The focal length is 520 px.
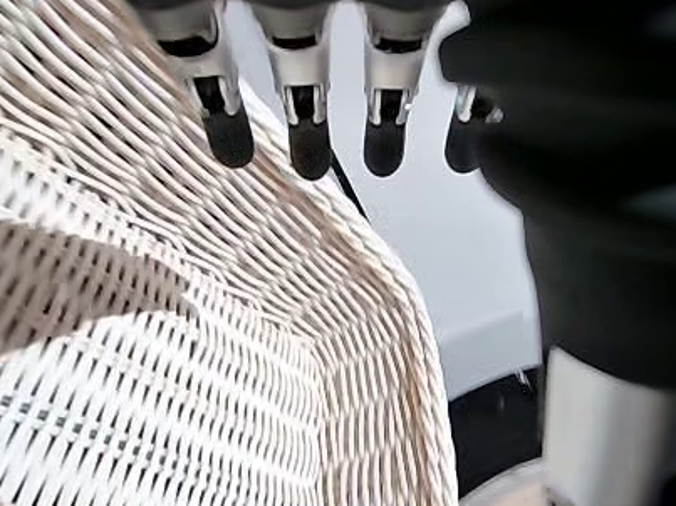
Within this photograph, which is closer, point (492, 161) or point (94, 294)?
point (492, 161)

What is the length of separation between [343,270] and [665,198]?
0.249m

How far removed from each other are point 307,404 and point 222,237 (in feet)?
0.361

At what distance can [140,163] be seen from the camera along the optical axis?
0.807 feet

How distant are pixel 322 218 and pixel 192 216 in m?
0.066

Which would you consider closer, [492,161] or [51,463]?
[492,161]

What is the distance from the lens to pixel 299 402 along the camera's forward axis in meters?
0.299

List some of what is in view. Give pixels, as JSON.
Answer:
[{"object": "weave", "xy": [193, 433]}]

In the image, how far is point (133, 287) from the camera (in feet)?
0.792

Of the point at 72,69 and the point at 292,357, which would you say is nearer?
the point at 72,69

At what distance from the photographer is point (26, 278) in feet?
0.674

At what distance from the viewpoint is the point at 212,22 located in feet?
0.356

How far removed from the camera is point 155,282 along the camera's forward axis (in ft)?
0.827

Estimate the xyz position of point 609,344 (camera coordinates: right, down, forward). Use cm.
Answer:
(3.3, 1.1, 6.4)

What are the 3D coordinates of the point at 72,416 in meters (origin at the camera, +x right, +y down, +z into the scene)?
(-0.104, 0.064, 0.197)

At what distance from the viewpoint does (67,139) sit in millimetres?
233

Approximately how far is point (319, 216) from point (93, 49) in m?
0.123

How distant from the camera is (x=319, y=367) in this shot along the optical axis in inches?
12.51
